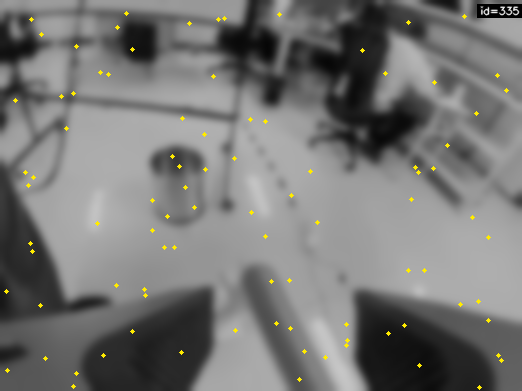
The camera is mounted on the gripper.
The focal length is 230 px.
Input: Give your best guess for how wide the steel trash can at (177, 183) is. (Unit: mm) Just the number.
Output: 214
